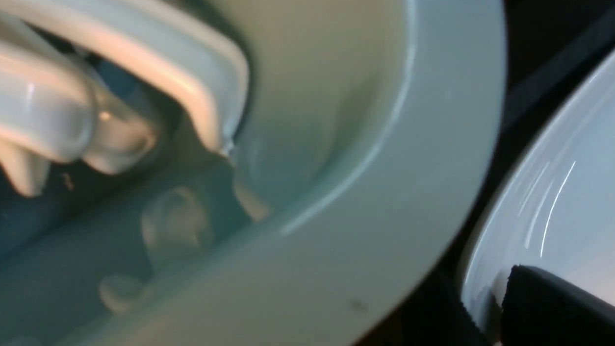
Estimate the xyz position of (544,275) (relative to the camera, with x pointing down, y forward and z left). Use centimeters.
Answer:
(2.4, 10.5, -5.6)

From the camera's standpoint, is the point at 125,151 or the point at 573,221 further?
the point at 573,221

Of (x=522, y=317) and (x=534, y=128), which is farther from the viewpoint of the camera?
(x=534, y=128)

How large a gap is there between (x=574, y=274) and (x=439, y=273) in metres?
0.058

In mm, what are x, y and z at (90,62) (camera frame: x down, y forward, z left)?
(-26, 107, 52)

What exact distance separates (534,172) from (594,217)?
0.027 meters

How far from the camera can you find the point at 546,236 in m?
0.132

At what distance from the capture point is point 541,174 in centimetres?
13.0

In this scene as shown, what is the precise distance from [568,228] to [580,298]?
0.047 metres

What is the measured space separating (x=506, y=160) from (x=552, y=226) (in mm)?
26

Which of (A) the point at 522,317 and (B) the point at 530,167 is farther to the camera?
(B) the point at 530,167

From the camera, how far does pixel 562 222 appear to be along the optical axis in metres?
0.133

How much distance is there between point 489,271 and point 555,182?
3.5cm

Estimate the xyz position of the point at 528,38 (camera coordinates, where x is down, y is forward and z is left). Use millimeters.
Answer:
(-38, 126, -62)

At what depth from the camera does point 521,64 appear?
12.5 cm

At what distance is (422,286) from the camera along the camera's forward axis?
97mm

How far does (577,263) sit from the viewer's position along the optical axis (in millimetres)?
134

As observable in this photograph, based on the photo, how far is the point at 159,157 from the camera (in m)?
0.116

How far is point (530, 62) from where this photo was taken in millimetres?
126

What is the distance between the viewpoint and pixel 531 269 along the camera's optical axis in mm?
107
